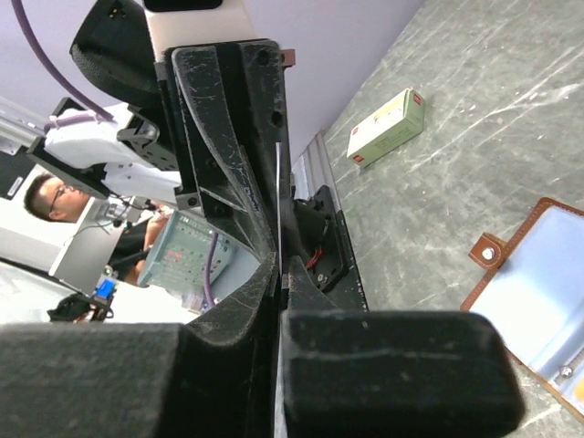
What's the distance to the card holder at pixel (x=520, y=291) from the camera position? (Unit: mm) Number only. 237
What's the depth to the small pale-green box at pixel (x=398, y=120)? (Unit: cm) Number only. 43.4
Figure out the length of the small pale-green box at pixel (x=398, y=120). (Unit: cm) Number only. 12.2
